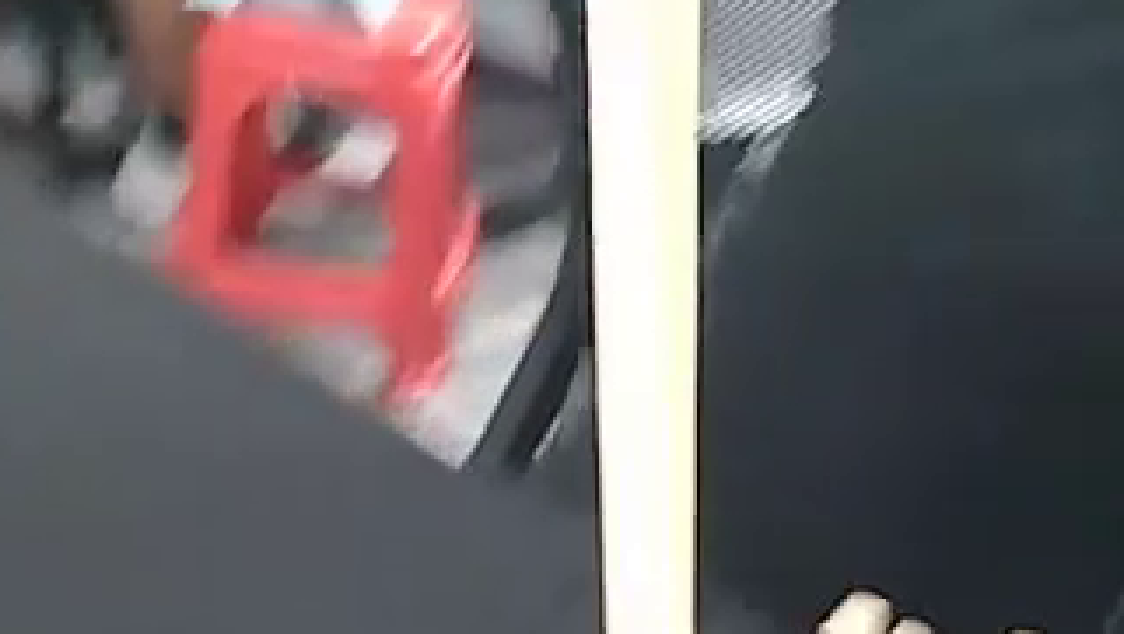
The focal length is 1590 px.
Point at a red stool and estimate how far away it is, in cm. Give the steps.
Location: (397, 75)
Opposite edges: (192, 146), (466, 184)
Span in pixels = √((466 − 192)² + (184 − 146)²) = 277 px
Physical span ≈ 28.0 cm
Depth = focal length × physical span ÷ span in pixels = 1590 × 28.0 ÷ 277 = 160.7 cm
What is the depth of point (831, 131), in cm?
67.4
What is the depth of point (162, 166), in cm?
192.1
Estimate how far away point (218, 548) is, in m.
0.436
